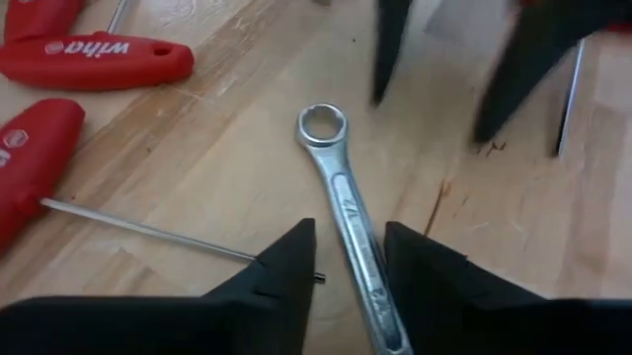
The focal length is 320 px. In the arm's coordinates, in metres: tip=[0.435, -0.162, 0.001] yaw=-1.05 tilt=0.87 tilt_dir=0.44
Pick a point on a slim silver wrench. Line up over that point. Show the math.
Slim silver wrench: at (340, 192)
Going straight down, the gripper lands at: (347, 239)
Gap right in the image ~ -0.002 m
Gap up in the image ~ 0.017 m
Image right, in the arm's axes = (cos(yaw), sin(yaw)) = (cos(-1.05), sin(-1.05)) = (0.498, -0.867)
Image up, in the arm's axes = (-sin(yaw), cos(yaw)) = (0.867, 0.498)
Move = gap right * image right + gap up * image up = -0.002 * (0.498, -0.867) + 0.017 * (0.867, 0.498) = (0.014, 0.010) m
New position = tip + move = (0.435, -0.162) + (0.014, 0.010) = (0.449, -0.152) m
Distance to move = sqrt(0.014**2 + 0.010**2) = 0.017 m
Already lined up (within 0.02 m)? 0.017 < 0.02, so yes
